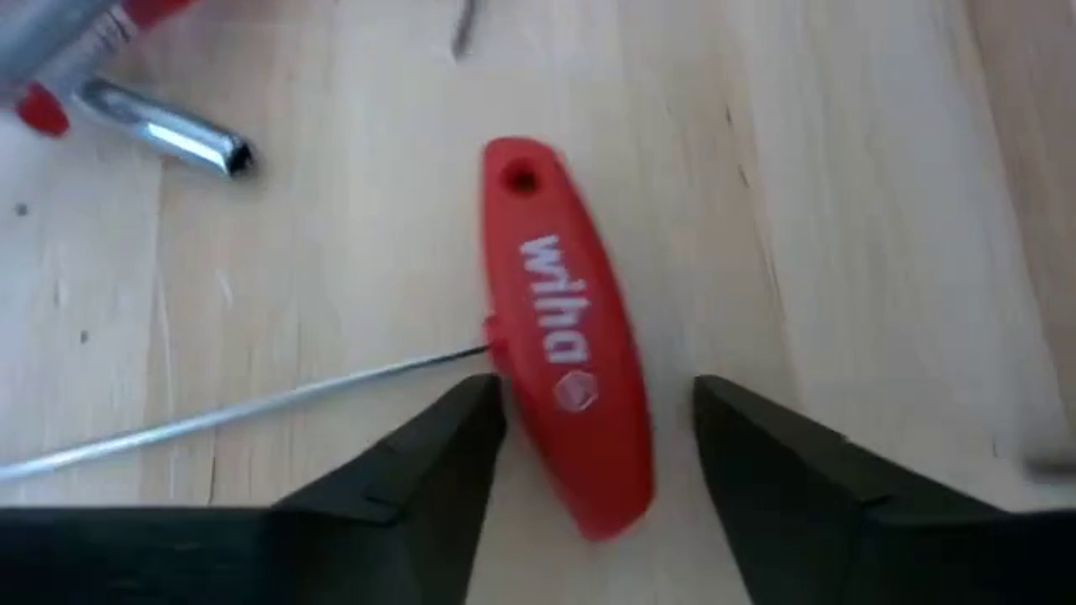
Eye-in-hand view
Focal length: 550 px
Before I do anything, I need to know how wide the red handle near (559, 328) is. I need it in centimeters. 2.2
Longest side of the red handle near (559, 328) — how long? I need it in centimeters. 6.6
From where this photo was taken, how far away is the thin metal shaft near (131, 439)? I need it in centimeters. 9.7
